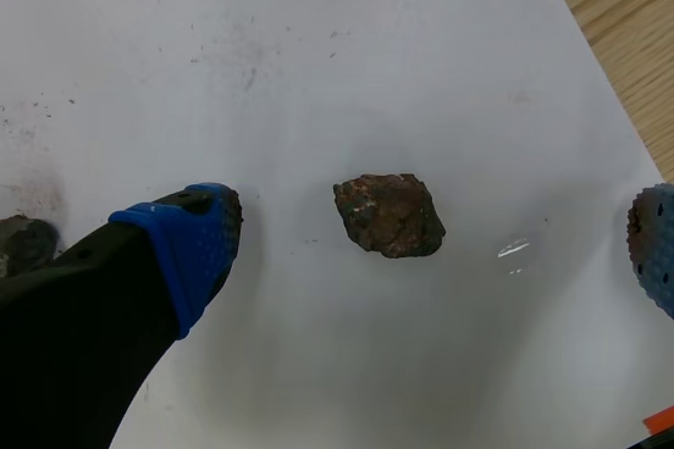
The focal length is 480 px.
### Estimate the small reddish-brown rough mineral's real width, not how big it looks in the image.
About 0.9 inches

### Please tell me the depth of the white paper sheet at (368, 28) as seen from the camera.
About 4.2 inches

### Tell me the distance from the camera to the small reddish-brown rough mineral.
About 4.2 inches

